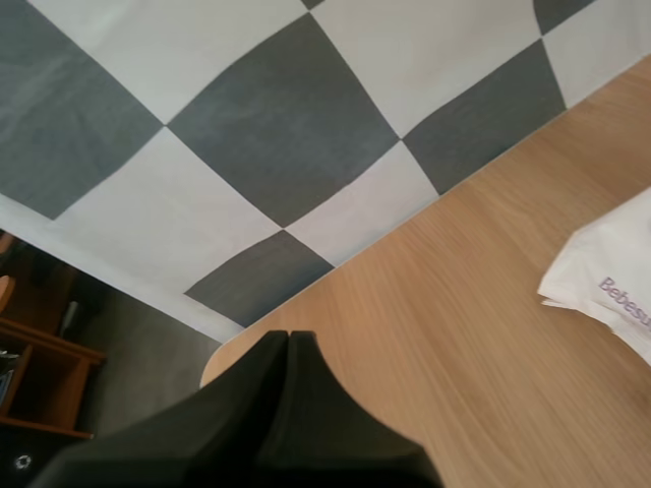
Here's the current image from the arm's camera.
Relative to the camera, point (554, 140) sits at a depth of sixteen inches.
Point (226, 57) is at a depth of twelve inches.
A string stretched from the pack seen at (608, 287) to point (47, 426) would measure one hundred three inches.
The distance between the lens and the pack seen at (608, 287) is ten inches.
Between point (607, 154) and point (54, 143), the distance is nineteen inches.
